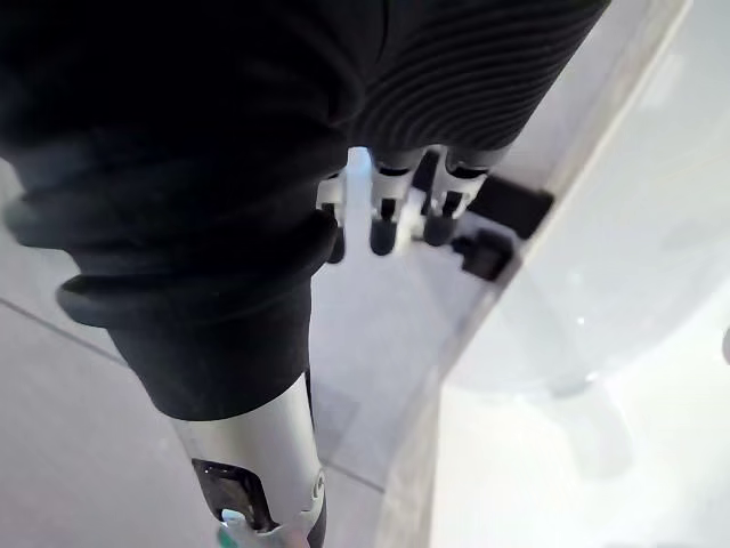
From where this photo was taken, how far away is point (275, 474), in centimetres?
approx. 8.9 centimetres
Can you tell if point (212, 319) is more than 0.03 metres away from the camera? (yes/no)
yes
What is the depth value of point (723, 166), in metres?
approx. 0.233 metres
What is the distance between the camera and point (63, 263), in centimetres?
approx. 67.2 centimetres
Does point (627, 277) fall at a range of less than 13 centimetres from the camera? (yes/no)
no
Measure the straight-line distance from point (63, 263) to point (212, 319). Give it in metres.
approx. 0.821 metres
